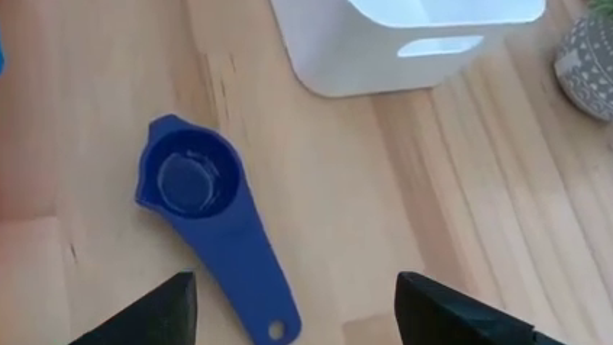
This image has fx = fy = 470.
<question>Check whether the distance from the camera to the small dark blue cup at pixel (197,183) exceeds 17 cm. Write 1 for yes and 0 for no.</question>
<answer>1</answer>
<question>What's the z-distance of point (167,306) from the camera? Roughly is fine.</question>
<answer>8 cm.</answer>
<question>distance from point (310,142) to the small dark blue cup at pixel (197,183)? Roughly is fine.</question>
<answer>About 8 cm.</answer>
<question>Estimate depth: point (303,60). Roughly is fine.</question>
<answer>It's about 30 cm away.</answer>
<question>How far off is point (310,142) from whoever took this picture? Roughly is fine.</question>
<answer>About 31 cm.</answer>
<question>how far is it point (310,61) to point (167,306)
Roughly is fine.</question>
<answer>~24 cm</answer>
